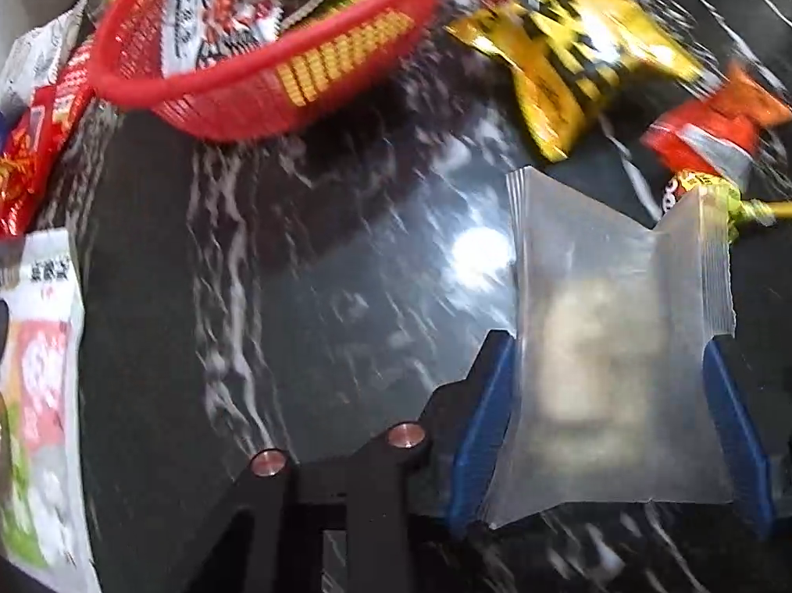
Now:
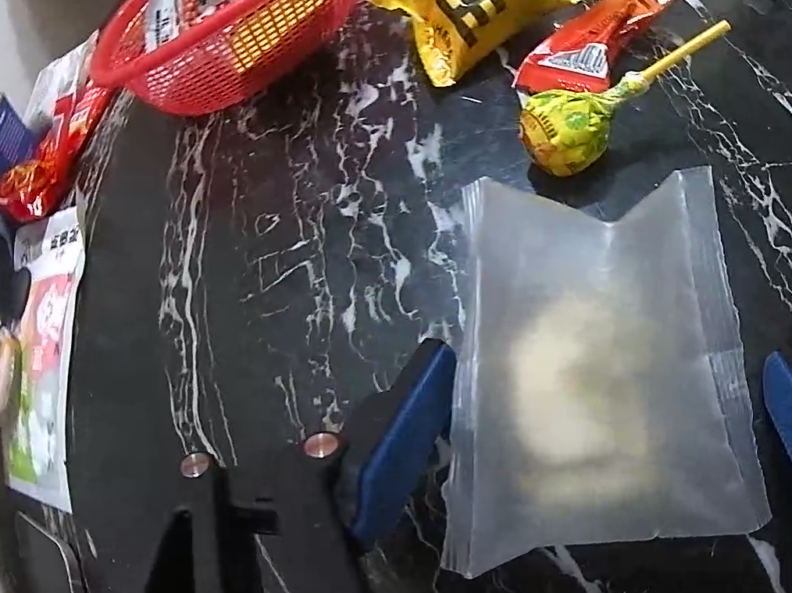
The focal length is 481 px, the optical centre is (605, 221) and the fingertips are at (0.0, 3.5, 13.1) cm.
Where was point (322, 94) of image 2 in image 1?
[394, 140]
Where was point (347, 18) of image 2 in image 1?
[415, 44]
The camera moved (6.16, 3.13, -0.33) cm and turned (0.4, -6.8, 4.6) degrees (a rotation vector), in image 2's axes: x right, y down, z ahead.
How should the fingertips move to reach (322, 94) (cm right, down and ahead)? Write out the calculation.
Match in image 1: (394, 140)
Lens distortion: too large to triangulate
Depth by eye ≈ 17.6 cm
Right of the camera ≈ -12.2 cm
Down from the camera ≈ -5.4 cm
Offset = (right, down, depth) - fingertips = (-12.2, -5.4, 17.6) - (0.0, 3.5, 13.1) = (-12.2, -8.9, 4.5) cm
Would closing now pinch that exact spot? no
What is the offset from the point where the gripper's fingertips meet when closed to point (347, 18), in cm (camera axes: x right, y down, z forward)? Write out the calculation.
Match in image 1: (415, 44)
Lens distortion: too large to triangulate
Depth by eye ≈ 19.3 cm
Right of the camera ≈ -12.5 cm
Down from the camera ≈ -9.8 cm
Offset = (right, down, depth) - fingertips = (-12.5, -9.8, 19.3) - (0.0, 3.5, 13.1) = (-12.5, -13.3, 6.2) cm
Would closing now pinch that exact spot? no
